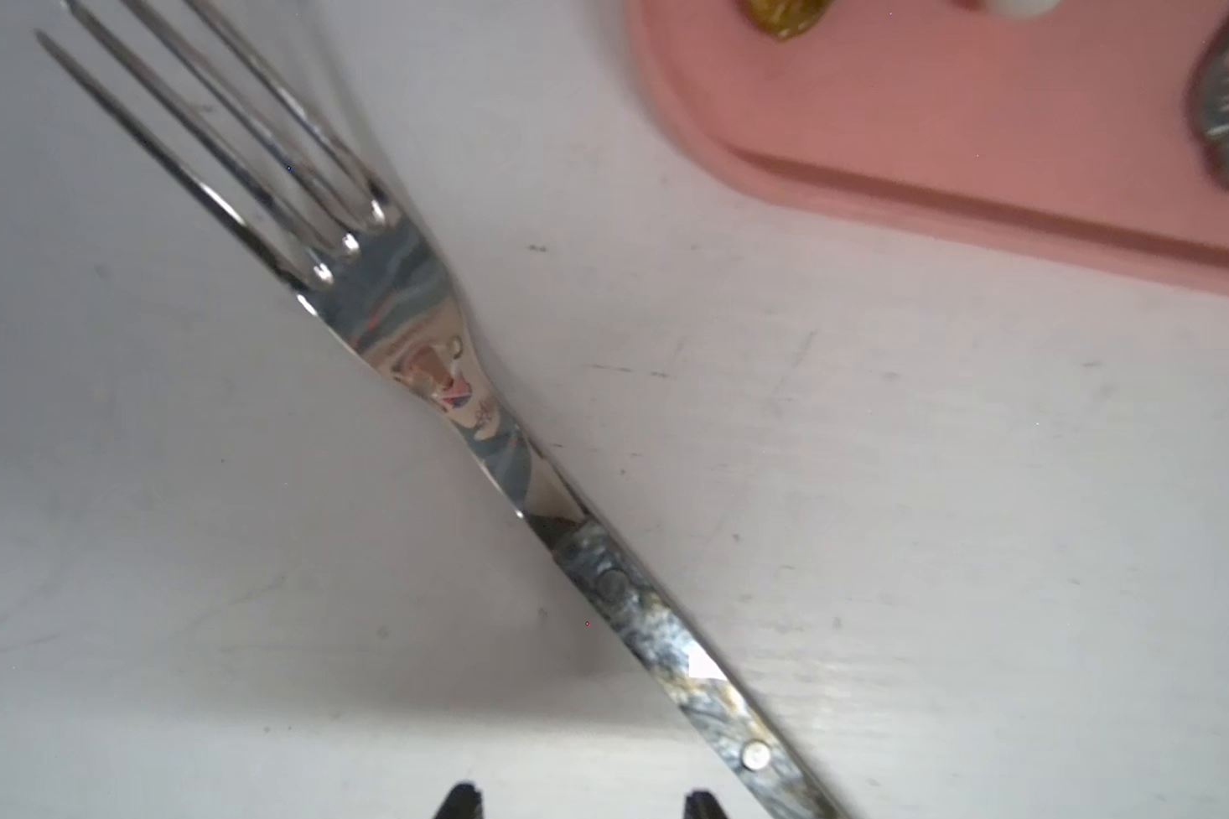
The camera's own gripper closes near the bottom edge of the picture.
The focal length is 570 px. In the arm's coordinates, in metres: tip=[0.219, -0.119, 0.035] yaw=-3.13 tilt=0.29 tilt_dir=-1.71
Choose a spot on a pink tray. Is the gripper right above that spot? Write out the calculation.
Pink tray: at (946, 120)
Where the gripper would land: (582, 715)
Gap right in the image ≈ 0.067 m
Gap up in the image ≈ 0.109 m
Image right, in the arm's axes = (cos(yaw), sin(yaw)) = (cos(-3.13), sin(-3.13)) = (-1.000, -0.012)
Image up, in the arm's axes = (-sin(yaw), cos(yaw)) = (0.012, -1.000)
Move = gap right × image right + gap up × image up = 0.067 × (-1.000, -0.012) + 0.109 × (0.012, -1.000) = (-0.066, -0.110) m
Goal = tip + move = (0.219, -0.119) + (-0.066, -0.110) = (0.153, -0.229) m
Length of the move = √((-0.066)² + (-0.110)²) = 0.128 m
Lined up (within 0.02 m)? 0.128 ≥ 0.02, so no
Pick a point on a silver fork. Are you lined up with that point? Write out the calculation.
Silver fork: at (359, 266)
Where the gripper would land: (582, 715)
Gap right in the image ≈ -0.040 m
Gap up in the image ≈ 0.086 m
Image right, in the arm's axes = (cos(yaw), sin(yaw)) = (cos(-3.13), sin(-3.13)) = (-1.000, -0.012)
Image up, in the arm's axes = (-sin(yaw), cos(yaw)) = (0.012, -1.000)
Move = gap right × image right + gap up × image up = -0.040 × (-1.000, -0.012) + 0.086 × (0.012, -1.000) = (0.041, -0.086) m
Goal = tip + move = (0.219, -0.119) + (0.041, -0.086) = (0.260, -0.205) m
Length of the move = √(0.041² + (-0.086)²) = 0.095 m
Lined up (within 0.02 m)? 0.095 ≥ 0.02, so no
